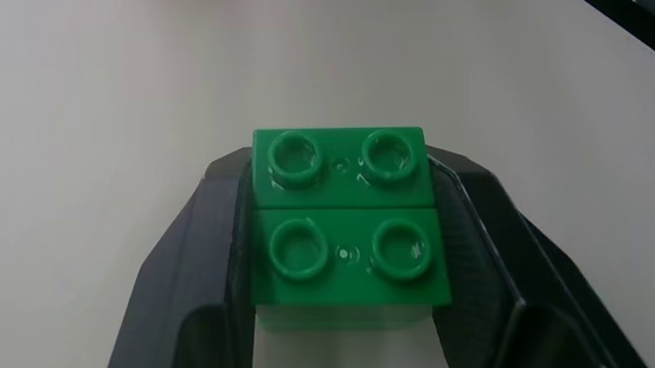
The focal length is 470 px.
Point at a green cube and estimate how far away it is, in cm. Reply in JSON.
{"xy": [360, 167], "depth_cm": 8.3}
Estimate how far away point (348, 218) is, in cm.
7.9
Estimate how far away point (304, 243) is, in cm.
7.7
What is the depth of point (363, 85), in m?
0.122
